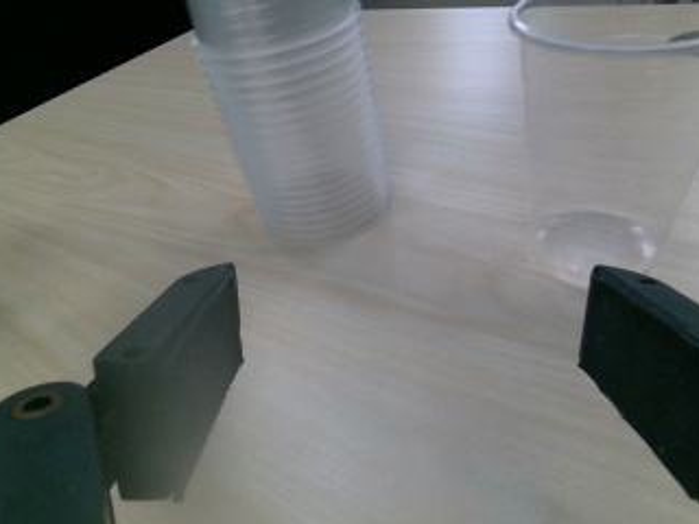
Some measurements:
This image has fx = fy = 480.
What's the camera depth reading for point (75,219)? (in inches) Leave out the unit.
11.7
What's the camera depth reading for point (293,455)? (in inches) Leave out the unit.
6.0
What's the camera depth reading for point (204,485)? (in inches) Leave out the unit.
5.9
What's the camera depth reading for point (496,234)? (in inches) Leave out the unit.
8.2
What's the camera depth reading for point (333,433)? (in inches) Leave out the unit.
6.1
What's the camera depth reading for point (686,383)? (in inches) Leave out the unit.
2.7
